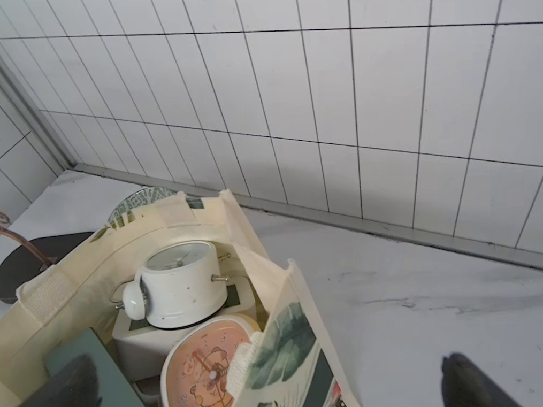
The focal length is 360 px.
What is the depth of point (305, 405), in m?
0.295
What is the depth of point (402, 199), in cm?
52.5
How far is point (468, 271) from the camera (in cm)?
48.7
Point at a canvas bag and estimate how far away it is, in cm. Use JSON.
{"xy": [296, 405], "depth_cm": 28.2}
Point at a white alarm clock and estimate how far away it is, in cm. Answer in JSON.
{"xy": [175, 292], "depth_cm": 32.9}
